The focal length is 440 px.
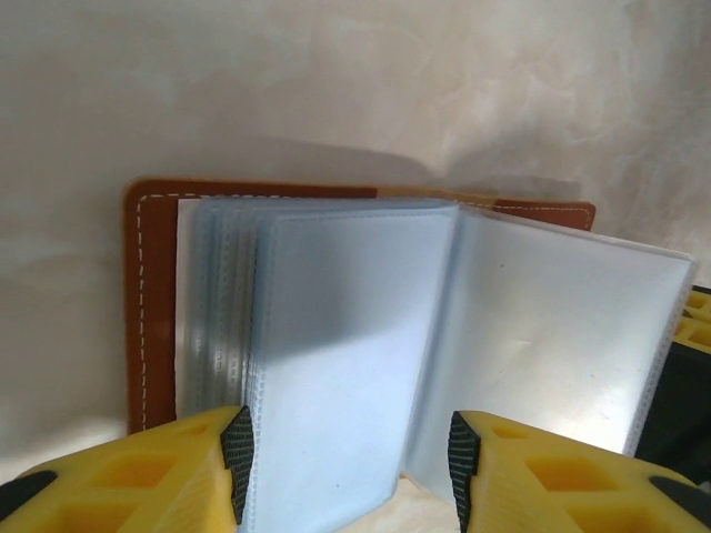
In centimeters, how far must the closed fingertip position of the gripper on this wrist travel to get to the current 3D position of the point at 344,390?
0.9

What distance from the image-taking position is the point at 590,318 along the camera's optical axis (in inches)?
3.91

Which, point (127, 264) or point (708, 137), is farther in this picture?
point (708, 137)

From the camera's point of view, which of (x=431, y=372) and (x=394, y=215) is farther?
(x=431, y=372)

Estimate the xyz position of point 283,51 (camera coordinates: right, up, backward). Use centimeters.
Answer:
(-1.3, 4.6, -9.1)

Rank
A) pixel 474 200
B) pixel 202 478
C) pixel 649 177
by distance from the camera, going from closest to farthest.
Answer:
pixel 202 478 → pixel 474 200 → pixel 649 177

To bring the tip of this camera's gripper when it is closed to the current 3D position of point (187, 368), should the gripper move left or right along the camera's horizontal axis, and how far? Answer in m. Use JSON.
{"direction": "left", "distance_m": 0.035}

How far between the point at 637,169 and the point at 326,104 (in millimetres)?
160

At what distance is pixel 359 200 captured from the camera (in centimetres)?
10.4

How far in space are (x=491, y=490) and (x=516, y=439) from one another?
0.035ft

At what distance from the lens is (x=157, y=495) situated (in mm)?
58

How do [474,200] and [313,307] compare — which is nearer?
[313,307]

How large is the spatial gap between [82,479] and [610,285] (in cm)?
10.6

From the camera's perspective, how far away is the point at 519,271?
0.338 ft

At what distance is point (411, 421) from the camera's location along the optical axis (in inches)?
4.94

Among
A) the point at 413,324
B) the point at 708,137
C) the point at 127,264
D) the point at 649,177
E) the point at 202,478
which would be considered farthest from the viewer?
the point at 708,137

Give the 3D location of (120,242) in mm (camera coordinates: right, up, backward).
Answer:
(-45, 5, -86)

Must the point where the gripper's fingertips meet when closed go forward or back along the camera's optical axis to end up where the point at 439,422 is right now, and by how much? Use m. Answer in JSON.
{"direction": "forward", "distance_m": 0.027}

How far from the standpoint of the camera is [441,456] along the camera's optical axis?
0.123m

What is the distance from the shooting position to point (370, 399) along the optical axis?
0.106 m

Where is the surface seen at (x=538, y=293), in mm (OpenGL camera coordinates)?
(45, -6, -102)

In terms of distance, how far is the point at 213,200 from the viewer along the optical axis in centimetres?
9.1

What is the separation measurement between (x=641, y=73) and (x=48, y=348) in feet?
0.692

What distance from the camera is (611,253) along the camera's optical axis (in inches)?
3.79

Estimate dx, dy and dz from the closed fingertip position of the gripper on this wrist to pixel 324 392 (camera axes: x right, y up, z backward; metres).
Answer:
(-0.006, 0.007, -0.002)

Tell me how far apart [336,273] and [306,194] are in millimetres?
24

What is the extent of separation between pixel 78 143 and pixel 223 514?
0.230ft
